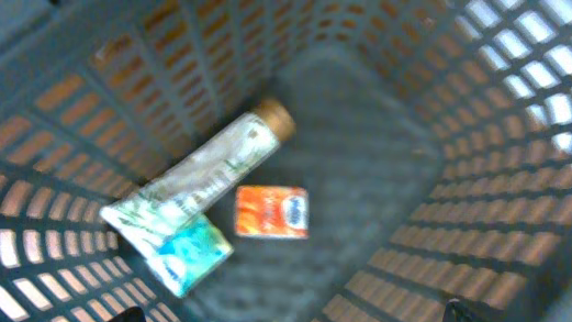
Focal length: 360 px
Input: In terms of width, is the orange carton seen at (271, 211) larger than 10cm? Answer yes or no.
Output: No.
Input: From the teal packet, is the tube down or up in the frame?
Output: Up.
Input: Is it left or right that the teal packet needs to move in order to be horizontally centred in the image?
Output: Right.
